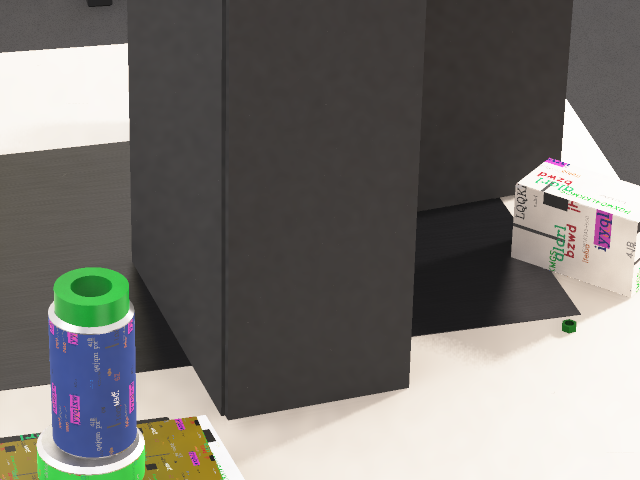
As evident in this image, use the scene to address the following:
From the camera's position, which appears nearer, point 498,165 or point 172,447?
point 172,447

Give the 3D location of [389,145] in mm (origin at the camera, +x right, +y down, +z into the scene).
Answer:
(58, -79, 2113)

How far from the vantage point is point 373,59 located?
206.7 cm

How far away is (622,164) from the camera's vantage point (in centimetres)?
456.6

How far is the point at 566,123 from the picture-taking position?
2.698 meters

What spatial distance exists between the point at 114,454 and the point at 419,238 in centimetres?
58.7

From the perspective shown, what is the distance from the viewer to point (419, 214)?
2517mm

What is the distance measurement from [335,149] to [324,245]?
9.0 cm

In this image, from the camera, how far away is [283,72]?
2.044 meters

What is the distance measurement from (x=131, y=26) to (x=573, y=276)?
0.486 m

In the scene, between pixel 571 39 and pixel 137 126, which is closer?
pixel 137 126

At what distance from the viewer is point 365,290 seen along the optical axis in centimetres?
217.6

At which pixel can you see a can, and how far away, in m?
(93,386), 1.938 m

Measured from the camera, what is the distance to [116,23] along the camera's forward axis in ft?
16.543

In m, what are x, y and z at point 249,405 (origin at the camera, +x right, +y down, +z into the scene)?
(-0.061, 0.143, 2.192)

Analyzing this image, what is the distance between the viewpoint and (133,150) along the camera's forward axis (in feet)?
7.719

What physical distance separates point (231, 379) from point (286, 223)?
0.153 m

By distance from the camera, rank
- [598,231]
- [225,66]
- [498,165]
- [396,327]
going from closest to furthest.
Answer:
1. [225,66]
2. [396,327]
3. [598,231]
4. [498,165]
